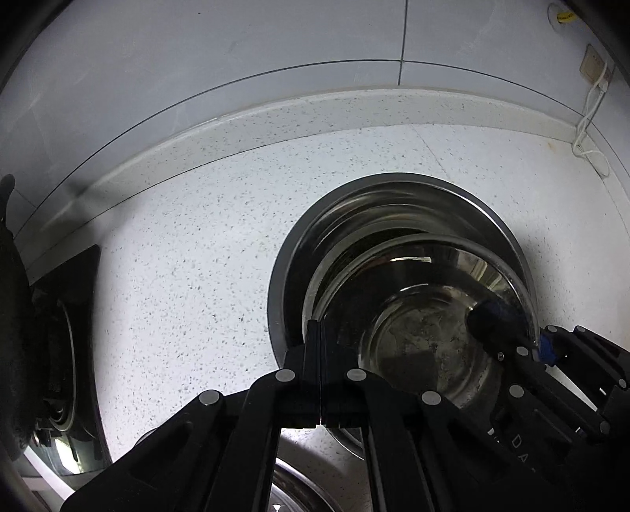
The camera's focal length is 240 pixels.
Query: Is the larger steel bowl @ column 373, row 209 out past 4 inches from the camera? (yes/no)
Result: Yes
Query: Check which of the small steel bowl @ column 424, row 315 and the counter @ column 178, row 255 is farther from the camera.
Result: The counter
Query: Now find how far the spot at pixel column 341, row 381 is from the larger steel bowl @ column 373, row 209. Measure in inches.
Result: 5 inches
